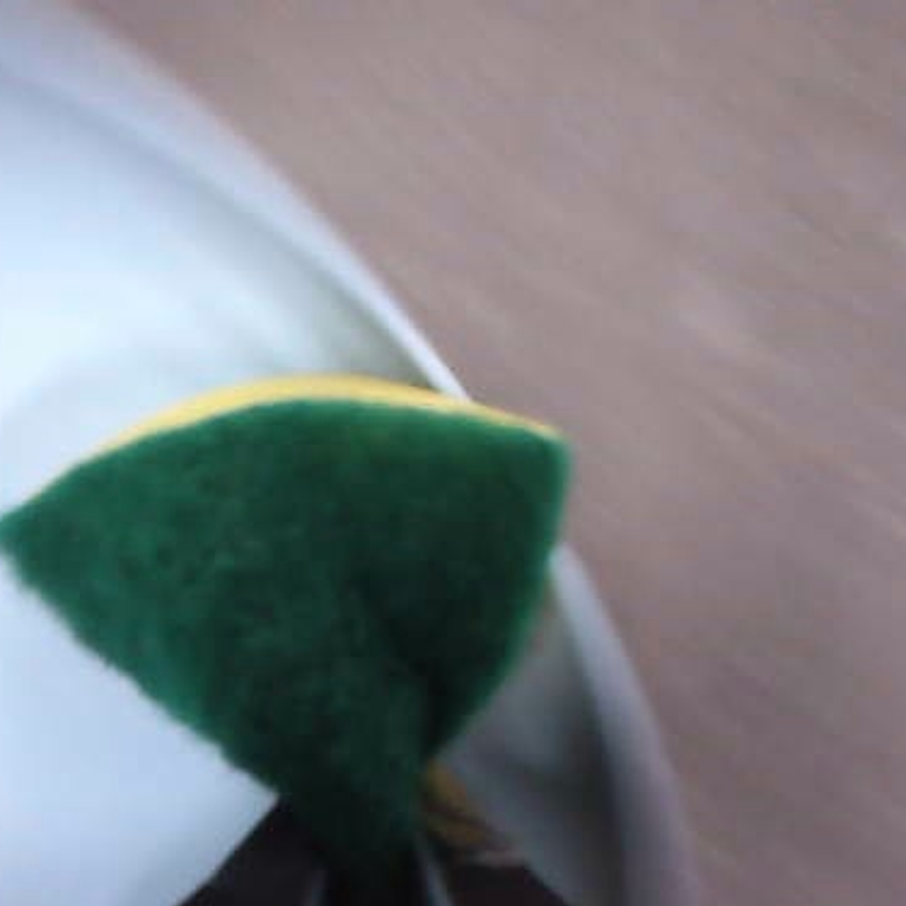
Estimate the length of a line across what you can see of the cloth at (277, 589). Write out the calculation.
Real size ≈ 4.3 cm
Edge pixels: (174, 716), (436, 397)
Size in the image = √((436 − 174)² + (716 − 397)²) = 413 px
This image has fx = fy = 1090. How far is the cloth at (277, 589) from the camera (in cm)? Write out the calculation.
Distance from the camera = focal length × real size ÷ size in the image = 1090 × 4.3 ÷ 413 = 11.3 cm
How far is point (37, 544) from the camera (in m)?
0.111
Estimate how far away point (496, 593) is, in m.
0.111
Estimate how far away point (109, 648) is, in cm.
10.8
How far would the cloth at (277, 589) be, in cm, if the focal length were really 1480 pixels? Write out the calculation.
Distance from the camera = focal length × real size ÷ size in the image = 1480 × 4.3 ÷ 413 = 15.4 cm
